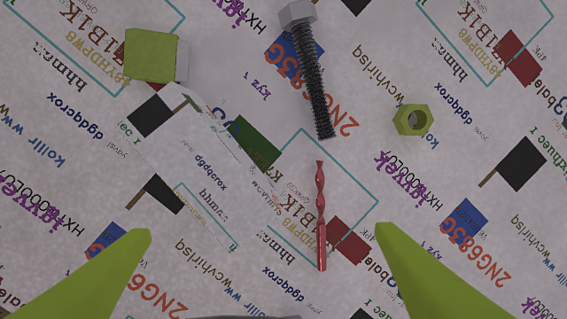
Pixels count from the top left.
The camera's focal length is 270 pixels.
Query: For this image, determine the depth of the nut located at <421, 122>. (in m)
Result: 0.229 meters
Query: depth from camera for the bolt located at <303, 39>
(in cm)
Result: 20.0 centimeters
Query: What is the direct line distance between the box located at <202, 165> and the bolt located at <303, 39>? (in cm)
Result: 11.9 centimeters
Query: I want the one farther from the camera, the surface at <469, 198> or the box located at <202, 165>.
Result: The surface at <469, 198>
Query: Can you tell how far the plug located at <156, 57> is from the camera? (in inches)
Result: 7.9 inches
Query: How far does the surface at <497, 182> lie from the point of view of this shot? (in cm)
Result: 25.1 centimeters
